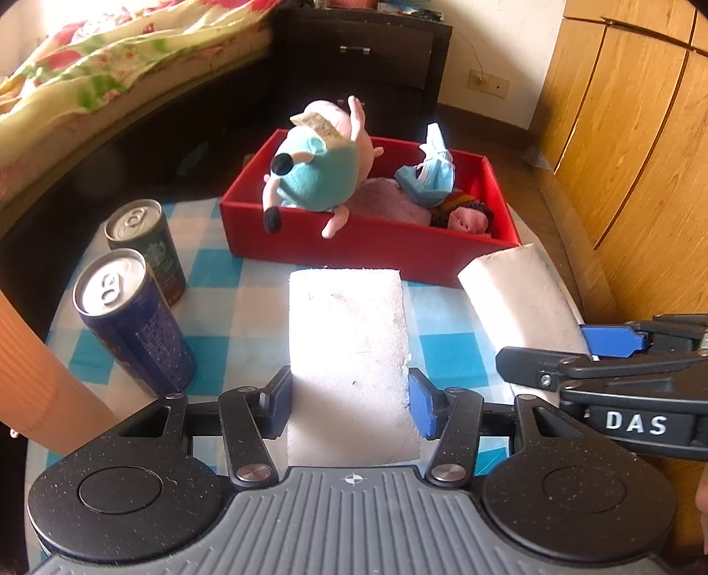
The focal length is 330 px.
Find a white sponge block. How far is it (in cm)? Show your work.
Location: (349, 354)
Edges: (290, 368), (407, 368)
Size in pixels = 407 − 290 = 117 px
Physical size ≈ 5.2 cm
Depth = focal length × physical size ÷ size in pixels = 330 × 5.2 ÷ 117 = 14.7 cm
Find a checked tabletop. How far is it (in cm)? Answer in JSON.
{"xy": [248, 301], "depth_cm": 29.9}
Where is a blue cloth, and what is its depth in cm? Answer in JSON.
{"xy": [427, 176], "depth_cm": 36.2}
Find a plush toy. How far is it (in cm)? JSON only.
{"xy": [317, 176], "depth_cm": 24.5}
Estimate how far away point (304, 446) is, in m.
0.13
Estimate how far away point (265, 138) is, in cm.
105.1
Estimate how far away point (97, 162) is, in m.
0.40
